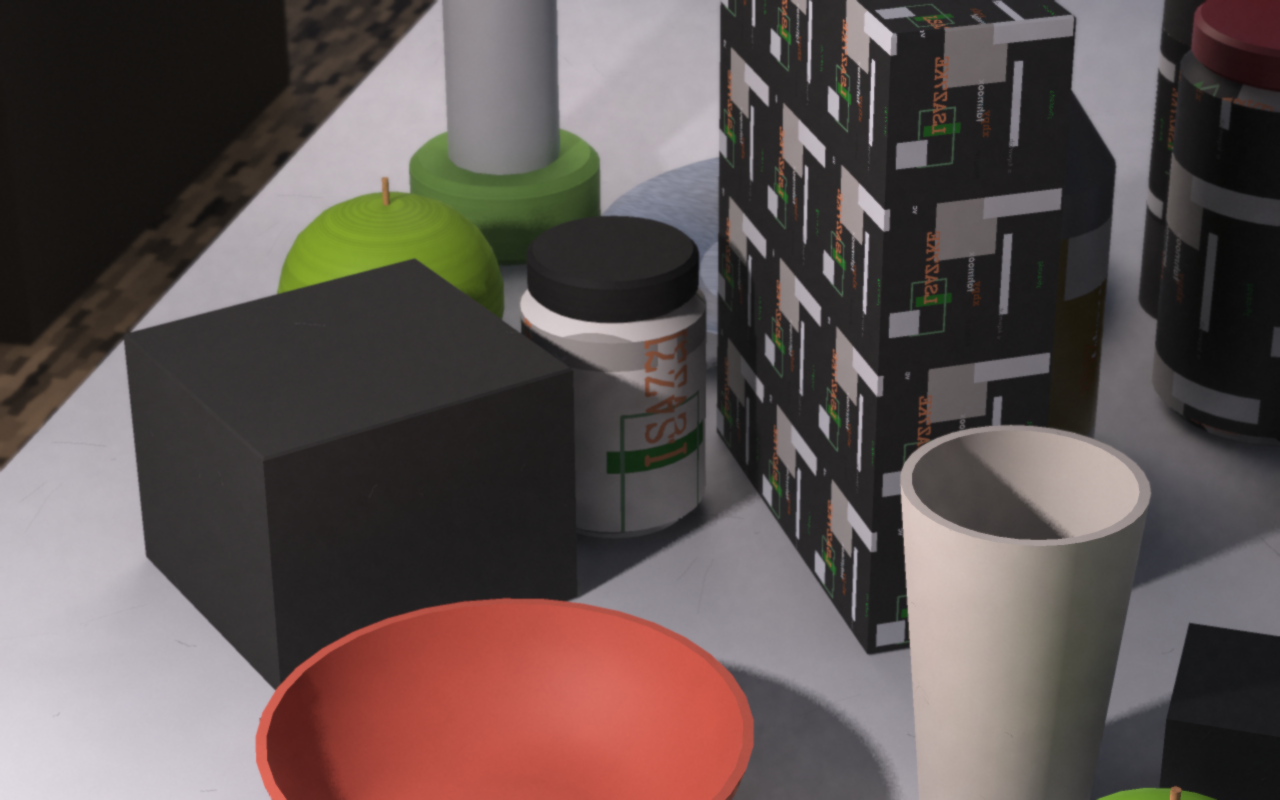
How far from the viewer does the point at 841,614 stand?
0.872m

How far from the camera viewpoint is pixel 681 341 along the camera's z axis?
889 mm

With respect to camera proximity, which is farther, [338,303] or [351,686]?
[338,303]

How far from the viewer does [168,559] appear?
889 mm

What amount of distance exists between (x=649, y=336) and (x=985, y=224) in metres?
0.134

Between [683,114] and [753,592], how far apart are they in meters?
0.429

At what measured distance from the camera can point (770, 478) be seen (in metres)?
0.928

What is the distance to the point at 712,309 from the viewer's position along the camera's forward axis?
1.055 m

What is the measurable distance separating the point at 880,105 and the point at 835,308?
84 millimetres

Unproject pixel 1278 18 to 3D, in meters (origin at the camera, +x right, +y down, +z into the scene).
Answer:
(0.220, -0.132, 0.938)

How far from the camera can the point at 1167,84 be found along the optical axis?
40.53 inches

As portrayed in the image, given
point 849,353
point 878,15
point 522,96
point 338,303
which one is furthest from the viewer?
point 522,96

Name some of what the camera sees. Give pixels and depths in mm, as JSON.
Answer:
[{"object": "box", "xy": [351, 460], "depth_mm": 812}]

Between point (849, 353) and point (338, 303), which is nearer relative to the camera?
point (849, 353)

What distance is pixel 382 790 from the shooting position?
2.554ft

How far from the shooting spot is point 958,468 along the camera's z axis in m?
0.752

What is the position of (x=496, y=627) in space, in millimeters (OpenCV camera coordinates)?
(-43, 68, 808)

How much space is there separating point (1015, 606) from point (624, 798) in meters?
0.139
